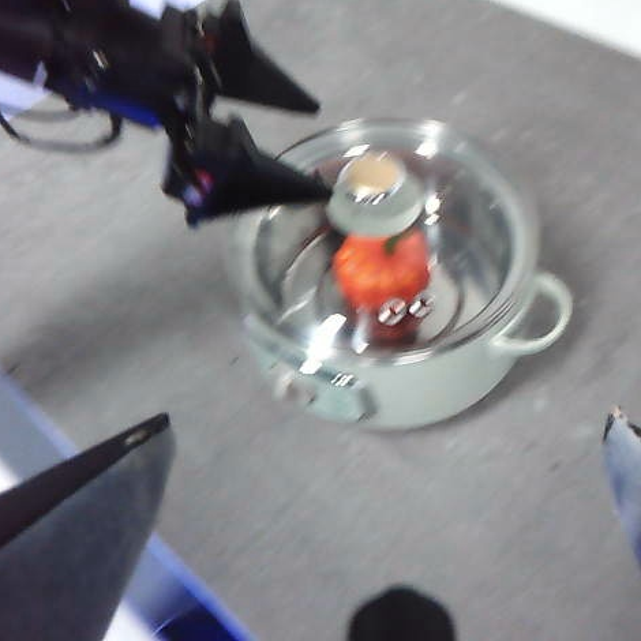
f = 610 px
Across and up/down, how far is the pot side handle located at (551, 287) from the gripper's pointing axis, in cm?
The alignment correction needed for the pot side handle located at (551, 287) in the gripper frame is 12.0 cm right and 7.6 cm down.
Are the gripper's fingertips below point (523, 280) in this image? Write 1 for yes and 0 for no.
1.
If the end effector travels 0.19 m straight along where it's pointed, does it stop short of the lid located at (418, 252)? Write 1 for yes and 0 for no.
1
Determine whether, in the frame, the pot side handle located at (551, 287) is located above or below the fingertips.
The pot side handle located at (551, 287) appears above the fingertips in the frame.
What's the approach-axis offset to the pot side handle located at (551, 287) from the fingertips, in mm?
In the gripper's forward direction, the gap from the tips to the pot side handle located at (551, 287) measures 317 mm.
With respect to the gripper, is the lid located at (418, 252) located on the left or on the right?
Relative to my fingers, the lid located at (418, 252) is on my right.
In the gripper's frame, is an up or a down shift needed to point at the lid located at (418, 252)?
For pointing at the lid located at (418, 252), the required vertical shift in the end effector's frame is down.
